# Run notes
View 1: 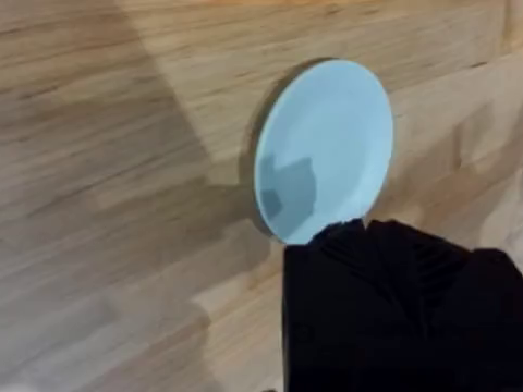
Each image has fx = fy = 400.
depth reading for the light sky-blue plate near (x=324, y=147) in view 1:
23.7 centimetres
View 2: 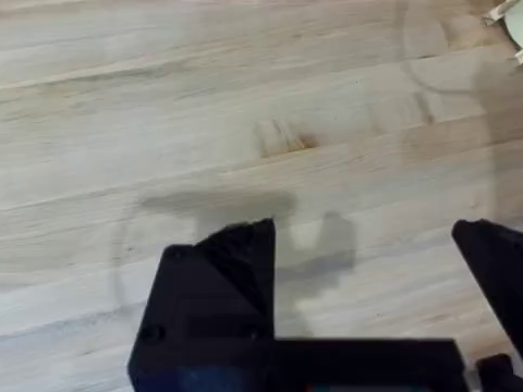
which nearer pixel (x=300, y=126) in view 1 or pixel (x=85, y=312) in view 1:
Pixel (x=85, y=312) in view 1
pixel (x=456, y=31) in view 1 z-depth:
29.1 centimetres
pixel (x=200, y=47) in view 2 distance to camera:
49.8 centimetres
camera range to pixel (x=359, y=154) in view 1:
25.7 centimetres
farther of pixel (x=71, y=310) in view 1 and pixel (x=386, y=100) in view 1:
Pixel (x=386, y=100) in view 1
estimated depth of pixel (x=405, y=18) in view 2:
52.9 centimetres
